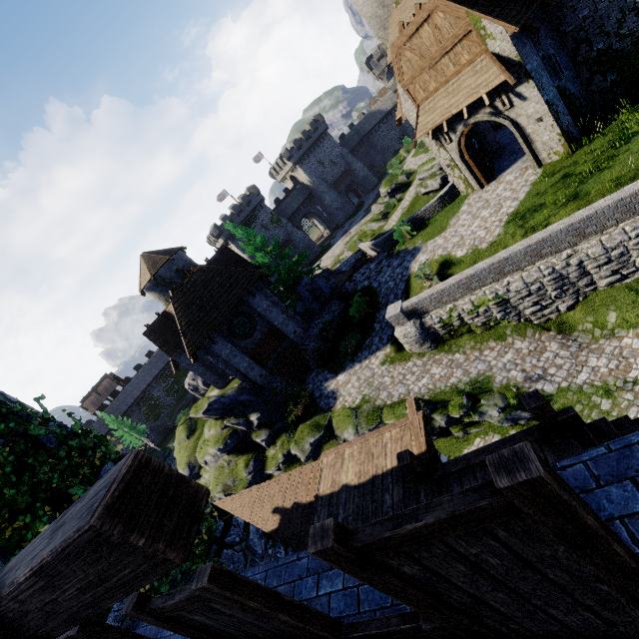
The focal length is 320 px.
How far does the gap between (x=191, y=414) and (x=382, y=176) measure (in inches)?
2435

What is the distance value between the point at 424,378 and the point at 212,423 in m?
15.1

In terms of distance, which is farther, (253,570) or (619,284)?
(619,284)

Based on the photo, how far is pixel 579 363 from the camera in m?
12.7

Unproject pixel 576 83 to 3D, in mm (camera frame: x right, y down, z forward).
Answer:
(11938, -10965, 14836)

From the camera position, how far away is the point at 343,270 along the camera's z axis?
3534 centimetres

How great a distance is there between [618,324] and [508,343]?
12.8 ft

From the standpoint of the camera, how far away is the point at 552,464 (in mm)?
2549

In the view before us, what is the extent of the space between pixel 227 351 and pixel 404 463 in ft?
52.0

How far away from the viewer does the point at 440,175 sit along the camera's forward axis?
92.0ft

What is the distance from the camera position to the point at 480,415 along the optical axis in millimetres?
13766

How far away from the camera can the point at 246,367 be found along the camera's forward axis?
21453 millimetres

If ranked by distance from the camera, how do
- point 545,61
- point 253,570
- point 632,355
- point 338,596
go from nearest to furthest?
point 338,596
point 253,570
point 632,355
point 545,61

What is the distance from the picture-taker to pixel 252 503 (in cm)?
1262

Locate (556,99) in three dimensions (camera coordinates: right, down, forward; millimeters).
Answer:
(10443, -9695, 14070)

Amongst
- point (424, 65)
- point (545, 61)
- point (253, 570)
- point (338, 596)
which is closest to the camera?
point (338, 596)

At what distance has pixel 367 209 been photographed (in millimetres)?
56094

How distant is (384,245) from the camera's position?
982 inches

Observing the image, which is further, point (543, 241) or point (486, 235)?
point (486, 235)

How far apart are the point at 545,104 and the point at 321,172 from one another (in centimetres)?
5353

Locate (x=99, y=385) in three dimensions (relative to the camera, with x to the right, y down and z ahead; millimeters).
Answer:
(-37554, 11326, 54500)

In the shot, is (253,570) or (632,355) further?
(632,355)

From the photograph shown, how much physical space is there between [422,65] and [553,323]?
546 inches
